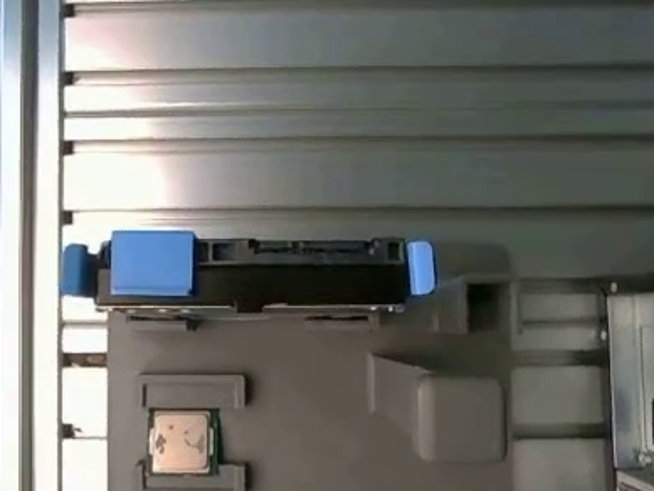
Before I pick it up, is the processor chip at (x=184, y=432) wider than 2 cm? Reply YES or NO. YES
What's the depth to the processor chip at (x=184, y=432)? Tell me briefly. The processor chip at (x=184, y=432) appears at a camera distance of 351 mm.
